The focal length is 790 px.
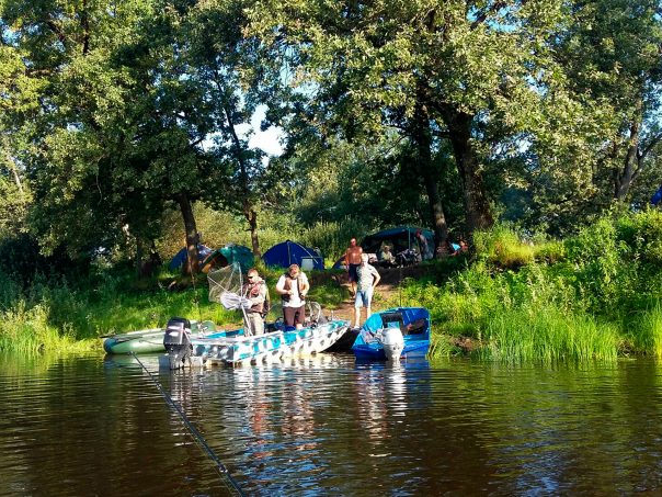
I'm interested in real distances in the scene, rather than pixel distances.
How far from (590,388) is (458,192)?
2420 cm

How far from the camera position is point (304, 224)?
183 feet

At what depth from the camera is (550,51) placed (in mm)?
25337

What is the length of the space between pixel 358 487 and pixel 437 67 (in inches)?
668

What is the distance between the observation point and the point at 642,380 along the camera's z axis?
1339 centimetres

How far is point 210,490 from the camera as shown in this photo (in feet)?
22.9

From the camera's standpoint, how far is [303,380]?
14.7 meters

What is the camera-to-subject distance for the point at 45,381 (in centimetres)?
1642

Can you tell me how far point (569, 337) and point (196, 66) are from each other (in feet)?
55.2

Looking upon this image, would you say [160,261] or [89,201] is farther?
[160,261]

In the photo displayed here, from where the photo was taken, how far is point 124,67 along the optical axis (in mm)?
28369

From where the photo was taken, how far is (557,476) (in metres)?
7.23

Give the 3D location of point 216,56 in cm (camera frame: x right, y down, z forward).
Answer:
(-406, -679, 2818)

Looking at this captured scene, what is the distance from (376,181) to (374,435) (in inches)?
1050

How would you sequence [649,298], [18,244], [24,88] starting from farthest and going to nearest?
[18,244] > [24,88] > [649,298]

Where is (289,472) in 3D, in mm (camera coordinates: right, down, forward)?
(-393, 2139, 7608)

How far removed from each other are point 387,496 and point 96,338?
72.7ft

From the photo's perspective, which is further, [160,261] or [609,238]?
[160,261]

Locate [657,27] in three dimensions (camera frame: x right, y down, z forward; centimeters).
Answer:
(1186, -802, 2886)

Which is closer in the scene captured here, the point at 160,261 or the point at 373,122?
the point at 373,122

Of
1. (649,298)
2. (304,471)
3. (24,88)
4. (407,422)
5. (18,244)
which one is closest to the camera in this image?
(304,471)

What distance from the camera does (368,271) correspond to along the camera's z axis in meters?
20.7

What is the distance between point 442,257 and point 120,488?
838 inches
